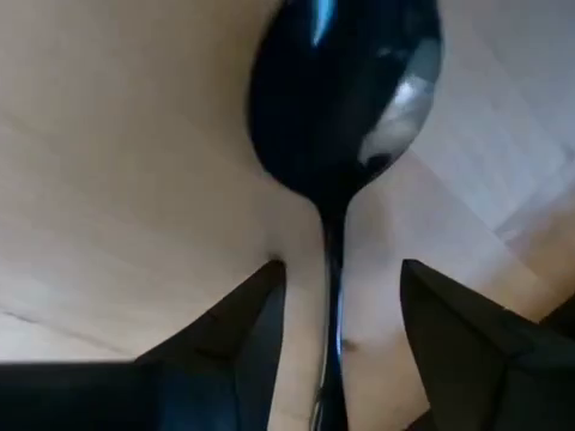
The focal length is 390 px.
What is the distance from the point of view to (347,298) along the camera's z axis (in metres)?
0.11

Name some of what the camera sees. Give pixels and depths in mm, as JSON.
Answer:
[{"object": "glossy black spoon", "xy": [346, 96], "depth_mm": 80}]

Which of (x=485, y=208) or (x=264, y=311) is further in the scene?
(x=485, y=208)

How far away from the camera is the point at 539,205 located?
0.10 metres

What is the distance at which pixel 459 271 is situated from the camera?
4.23 inches

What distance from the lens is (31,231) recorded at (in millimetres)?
86

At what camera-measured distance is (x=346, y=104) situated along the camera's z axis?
8.1 cm

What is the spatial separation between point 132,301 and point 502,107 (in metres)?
0.10

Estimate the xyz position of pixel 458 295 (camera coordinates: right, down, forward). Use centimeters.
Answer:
(3.6, 1.7, 8.0)

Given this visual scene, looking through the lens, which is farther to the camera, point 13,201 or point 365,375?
point 365,375

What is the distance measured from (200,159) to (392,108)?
0.04 m

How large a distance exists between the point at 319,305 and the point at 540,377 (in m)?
0.06

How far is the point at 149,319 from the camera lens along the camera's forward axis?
0.331 ft

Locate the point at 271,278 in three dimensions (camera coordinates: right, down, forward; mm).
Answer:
(-4, 15, 91)

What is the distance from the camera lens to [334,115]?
0.08 m

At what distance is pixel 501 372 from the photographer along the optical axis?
5.9 cm

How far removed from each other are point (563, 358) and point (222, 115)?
0.07 m

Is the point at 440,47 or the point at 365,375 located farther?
the point at 365,375
